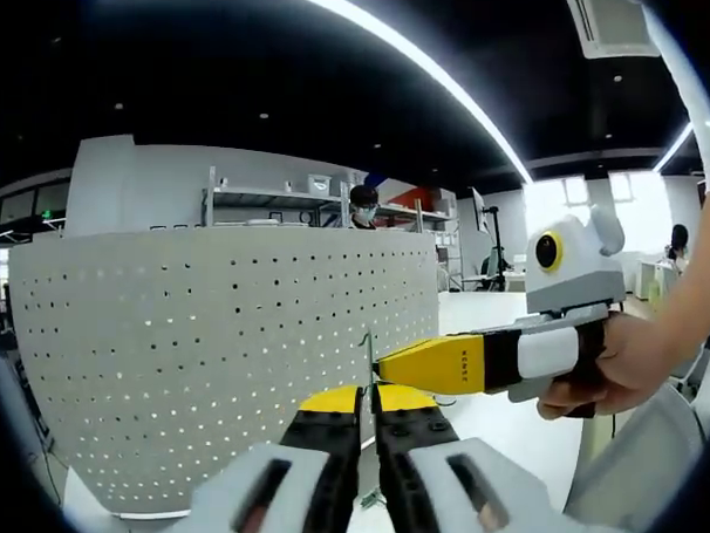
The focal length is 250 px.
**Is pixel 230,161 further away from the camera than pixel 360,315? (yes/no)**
yes

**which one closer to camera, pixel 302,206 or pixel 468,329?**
pixel 468,329

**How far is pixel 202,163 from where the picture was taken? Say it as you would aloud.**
two hundred twenty-three centimetres

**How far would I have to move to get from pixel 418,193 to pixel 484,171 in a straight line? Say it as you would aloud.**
one hundred fifty centimetres

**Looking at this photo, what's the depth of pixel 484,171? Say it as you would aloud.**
four hundred twenty-six centimetres

